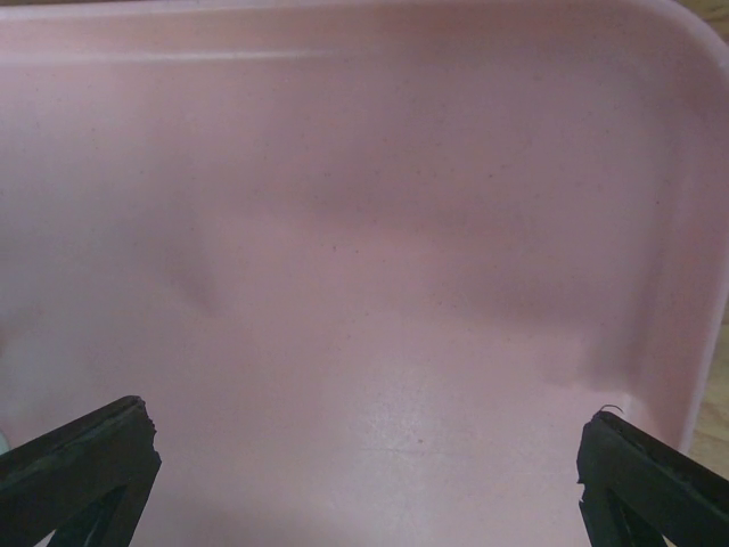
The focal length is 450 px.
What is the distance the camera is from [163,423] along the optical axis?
13.5 centimetres

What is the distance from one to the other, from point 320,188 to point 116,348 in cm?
7.9

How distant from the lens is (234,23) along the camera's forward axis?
0.10 m

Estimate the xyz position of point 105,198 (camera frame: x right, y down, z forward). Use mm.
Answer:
(-69, -20, 118)

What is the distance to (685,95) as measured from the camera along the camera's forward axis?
0.280ft

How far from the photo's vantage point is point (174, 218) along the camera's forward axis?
0.380ft

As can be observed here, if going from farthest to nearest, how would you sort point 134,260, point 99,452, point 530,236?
point 134,260, point 530,236, point 99,452

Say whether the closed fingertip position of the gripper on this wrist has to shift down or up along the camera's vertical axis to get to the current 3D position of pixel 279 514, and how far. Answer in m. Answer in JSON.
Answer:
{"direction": "down", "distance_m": 0.040}

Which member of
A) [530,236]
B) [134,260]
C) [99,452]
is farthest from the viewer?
[134,260]

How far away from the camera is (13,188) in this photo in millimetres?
122

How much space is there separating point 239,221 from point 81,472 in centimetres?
6.3

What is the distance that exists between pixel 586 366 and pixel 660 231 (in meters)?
0.04

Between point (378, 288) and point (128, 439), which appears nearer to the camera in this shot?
point (128, 439)

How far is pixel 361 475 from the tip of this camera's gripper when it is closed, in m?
0.04

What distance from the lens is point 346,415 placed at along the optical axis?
0.401ft

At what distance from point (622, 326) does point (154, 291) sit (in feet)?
0.39

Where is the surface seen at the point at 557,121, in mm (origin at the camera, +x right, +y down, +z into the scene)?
(41, -32, 94)

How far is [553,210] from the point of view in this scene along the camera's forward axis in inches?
3.89

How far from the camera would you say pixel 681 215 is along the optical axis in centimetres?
9.3

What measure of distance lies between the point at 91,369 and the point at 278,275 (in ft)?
0.23

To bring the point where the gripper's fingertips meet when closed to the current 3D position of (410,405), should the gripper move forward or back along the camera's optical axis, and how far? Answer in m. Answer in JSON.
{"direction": "forward", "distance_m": 0.023}

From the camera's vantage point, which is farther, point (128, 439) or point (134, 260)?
point (134, 260)

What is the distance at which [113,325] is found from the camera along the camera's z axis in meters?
0.13

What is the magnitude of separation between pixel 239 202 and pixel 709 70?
0.329 ft

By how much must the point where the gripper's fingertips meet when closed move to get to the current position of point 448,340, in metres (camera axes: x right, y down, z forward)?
(0.020, -0.017, 0.016)

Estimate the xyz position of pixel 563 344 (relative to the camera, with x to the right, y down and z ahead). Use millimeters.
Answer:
(47, 17, 106)
